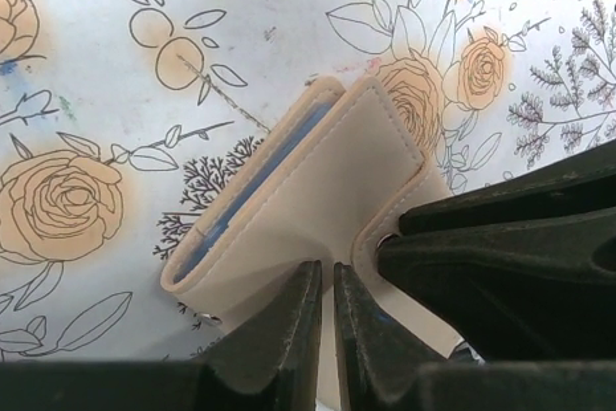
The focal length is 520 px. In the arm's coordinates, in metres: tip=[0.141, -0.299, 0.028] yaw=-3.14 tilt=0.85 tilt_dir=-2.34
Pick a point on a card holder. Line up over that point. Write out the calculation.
Card holder: pixel (325, 188)
Going straight down, the gripper lands at: (324, 275)
Gap right in the image: about 0.001 m
Gap up in the image: about 0.026 m
Image right, in the arm's axes = (cos(yaw), sin(yaw)) = (cos(-3.14), sin(-3.14)) = (-1.000, -0.002)
Image up, in the arm's axes = (-sin(yaw), cos(yaw)) = (0.002, -1.000)
Move = gap right * image right + gap up * image up = 0.001 * (-1.000, -0.002) + 0.026 * (0.002, -1.000) = (-0.001, -0.026) m
Goal = tip + move = (0.141, -0.299) + (-0.001, -0.026) = (0.140, -0.325) m
Distance to move = sqrt((-0.001)^2 + (-0.026)^2) = 0.026 m
Lined up already (within 0.02 m)? 0.026 >= 0.02, so no
